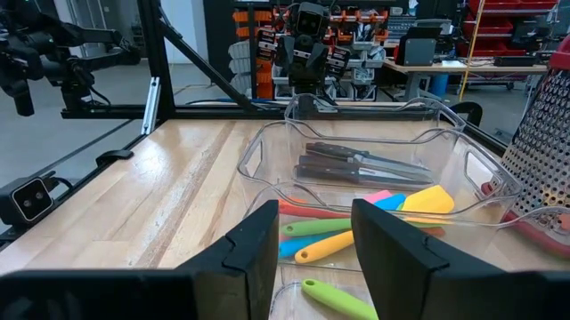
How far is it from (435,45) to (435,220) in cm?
232.3

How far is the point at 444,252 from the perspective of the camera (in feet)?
0.209

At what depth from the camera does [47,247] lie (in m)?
0.330

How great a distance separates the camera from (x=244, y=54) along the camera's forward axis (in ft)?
9.531

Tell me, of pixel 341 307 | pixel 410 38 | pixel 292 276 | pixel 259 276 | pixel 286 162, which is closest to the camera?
pixel 259 276

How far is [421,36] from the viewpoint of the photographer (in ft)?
7.090

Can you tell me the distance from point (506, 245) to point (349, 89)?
230.1 centimetres

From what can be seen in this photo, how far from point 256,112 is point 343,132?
0.234m

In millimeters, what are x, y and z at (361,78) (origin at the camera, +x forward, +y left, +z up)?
(2343, -618, 679)

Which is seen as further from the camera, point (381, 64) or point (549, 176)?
point (381, 64)

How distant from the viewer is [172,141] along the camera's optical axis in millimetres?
623

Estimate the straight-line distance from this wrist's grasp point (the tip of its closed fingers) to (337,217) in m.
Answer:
0.252

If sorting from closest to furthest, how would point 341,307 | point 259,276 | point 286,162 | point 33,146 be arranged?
point 259,276 < point 341,307 < point 286,162 < point 33,146

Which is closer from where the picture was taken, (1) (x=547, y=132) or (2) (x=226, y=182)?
(1) (x=547, y=132)

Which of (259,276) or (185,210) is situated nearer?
(259,276)

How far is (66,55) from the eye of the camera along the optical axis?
68.6 centimetres

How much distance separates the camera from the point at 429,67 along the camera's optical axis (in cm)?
220.1

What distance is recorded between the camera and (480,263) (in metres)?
0.059

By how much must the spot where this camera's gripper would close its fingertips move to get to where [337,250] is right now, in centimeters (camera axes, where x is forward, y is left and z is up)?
(20.2, -4.5, -8.0)

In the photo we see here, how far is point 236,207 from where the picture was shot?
40.5 centimetres

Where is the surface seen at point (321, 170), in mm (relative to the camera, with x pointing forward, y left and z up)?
(479, -60, -16)

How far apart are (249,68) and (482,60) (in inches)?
84.63

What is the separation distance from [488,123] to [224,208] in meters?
3.993

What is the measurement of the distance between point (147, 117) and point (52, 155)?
8.645 feet

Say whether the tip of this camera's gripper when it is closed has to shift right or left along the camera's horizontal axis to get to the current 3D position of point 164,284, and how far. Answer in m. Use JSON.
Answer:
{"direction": "left", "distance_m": 0.025}

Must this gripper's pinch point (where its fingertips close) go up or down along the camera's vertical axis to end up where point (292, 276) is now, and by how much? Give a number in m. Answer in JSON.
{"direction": "down", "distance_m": 0.102}

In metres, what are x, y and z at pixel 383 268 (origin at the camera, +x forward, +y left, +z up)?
(0.077, -0.026, -0.029)
